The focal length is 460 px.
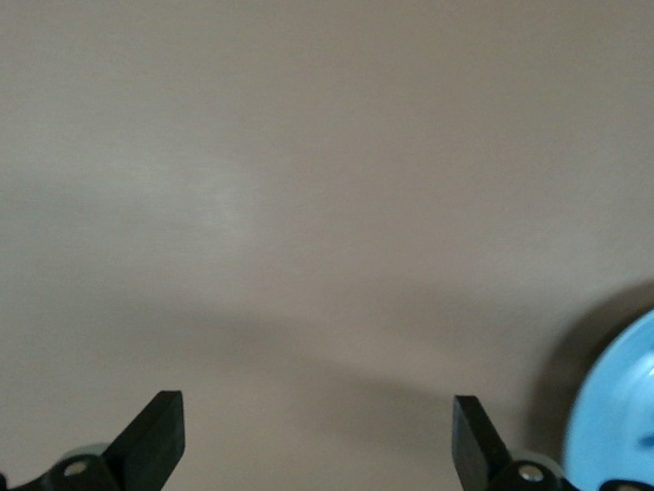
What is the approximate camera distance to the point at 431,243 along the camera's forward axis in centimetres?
27.0

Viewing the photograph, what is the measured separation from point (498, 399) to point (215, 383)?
0.167 meters

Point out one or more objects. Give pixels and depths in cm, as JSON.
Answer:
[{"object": "blue plate", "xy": [629, 428], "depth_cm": 25.4}]

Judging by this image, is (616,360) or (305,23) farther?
(305,23)

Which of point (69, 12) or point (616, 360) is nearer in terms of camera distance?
point (616, 360)

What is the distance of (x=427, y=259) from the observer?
0.884ft

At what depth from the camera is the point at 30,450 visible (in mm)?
280

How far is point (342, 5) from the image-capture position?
27.6cm

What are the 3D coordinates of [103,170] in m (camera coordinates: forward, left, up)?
(0.281, 0.134, 0.045)

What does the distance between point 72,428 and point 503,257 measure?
0.905 feet

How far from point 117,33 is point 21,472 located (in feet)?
0.884

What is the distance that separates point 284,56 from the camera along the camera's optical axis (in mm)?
277

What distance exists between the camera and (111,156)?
0.281 metres

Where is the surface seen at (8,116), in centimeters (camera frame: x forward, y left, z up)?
(28.5, 19.3, 7.8)

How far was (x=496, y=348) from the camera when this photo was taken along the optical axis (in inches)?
10.47

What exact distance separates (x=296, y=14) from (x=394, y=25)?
6.0cm

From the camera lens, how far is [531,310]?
265mm

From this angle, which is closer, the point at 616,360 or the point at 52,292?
the point at 616,360
